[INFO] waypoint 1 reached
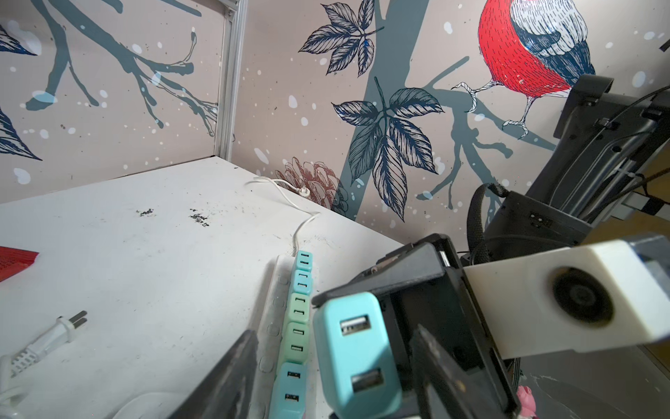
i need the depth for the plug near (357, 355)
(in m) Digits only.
0.090
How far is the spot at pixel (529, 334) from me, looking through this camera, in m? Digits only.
0.119
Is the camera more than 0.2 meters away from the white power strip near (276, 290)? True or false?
True
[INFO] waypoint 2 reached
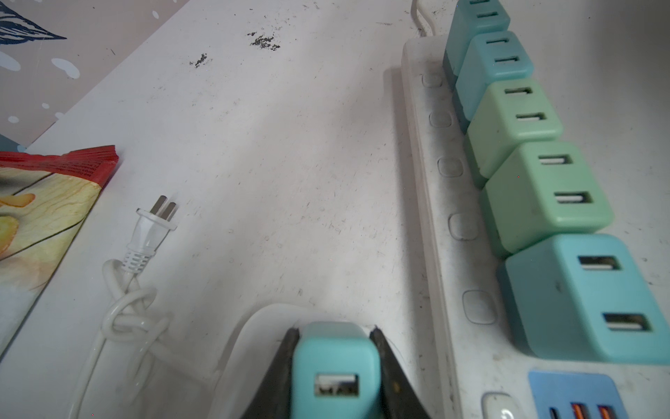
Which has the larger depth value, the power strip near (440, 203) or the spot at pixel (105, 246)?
spot at pixel (105, 246)
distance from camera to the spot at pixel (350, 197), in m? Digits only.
0.197
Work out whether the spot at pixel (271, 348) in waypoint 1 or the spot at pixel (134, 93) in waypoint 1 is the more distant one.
spot at pixel (134, 93) in waypoint 1
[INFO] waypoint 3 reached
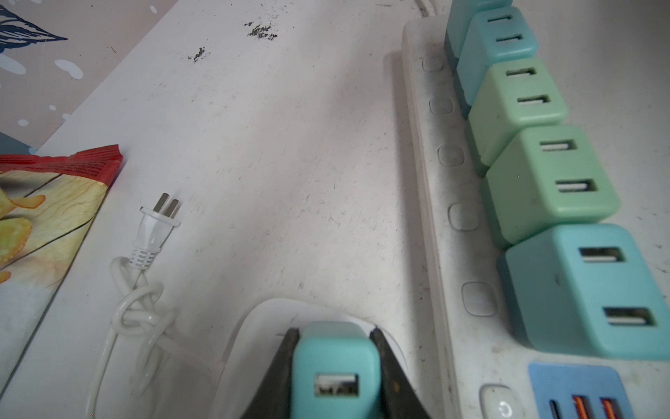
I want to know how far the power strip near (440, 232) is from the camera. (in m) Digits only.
0.138
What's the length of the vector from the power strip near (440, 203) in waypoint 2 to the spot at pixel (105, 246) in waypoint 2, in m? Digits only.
0.285
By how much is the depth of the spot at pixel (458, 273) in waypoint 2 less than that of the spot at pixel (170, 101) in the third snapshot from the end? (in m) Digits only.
0.477
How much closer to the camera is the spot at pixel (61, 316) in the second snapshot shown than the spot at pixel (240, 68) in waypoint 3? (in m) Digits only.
0.103
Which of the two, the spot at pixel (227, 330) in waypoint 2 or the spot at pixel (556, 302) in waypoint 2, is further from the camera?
spot at pixel (227, 330) in waypoint 2
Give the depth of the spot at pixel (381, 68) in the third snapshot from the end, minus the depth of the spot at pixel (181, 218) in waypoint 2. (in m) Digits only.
0.369
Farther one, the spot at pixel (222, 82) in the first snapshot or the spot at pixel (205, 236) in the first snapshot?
spot at pixel (222, 82) in the first snapshot
